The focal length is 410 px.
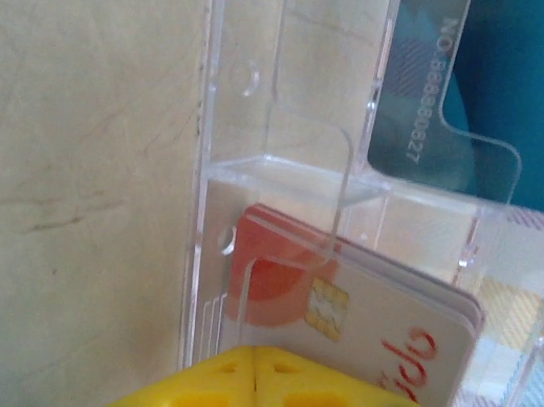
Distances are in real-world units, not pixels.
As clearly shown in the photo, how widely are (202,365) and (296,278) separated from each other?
2.6cm

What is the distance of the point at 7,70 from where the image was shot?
53 millimetres

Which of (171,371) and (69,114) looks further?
(171,371)

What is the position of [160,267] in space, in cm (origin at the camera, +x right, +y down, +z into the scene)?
(-2.4, 1.4, 8.7)

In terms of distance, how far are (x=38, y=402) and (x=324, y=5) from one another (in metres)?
0.11

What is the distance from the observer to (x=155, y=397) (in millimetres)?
66

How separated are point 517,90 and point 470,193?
2.2 cm

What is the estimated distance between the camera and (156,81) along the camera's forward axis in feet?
0.24

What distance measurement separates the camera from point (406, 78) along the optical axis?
91 millimetres

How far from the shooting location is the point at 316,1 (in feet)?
0.34

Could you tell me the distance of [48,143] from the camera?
0.06m

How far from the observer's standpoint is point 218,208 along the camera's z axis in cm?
9.6

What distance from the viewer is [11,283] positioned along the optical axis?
6.1 cm

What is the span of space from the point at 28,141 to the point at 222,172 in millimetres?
42

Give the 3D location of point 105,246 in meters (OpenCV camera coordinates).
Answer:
(-0.030, 0.008, 0.073)

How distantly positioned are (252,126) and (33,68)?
0.05 meters

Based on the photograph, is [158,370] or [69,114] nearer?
[69,114]

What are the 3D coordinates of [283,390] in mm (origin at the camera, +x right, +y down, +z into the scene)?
(2, 32, 69)

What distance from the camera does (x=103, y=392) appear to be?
0.08 m

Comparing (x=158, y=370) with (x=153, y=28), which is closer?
(x=153, y=28)

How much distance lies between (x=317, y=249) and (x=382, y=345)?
2.2 cm
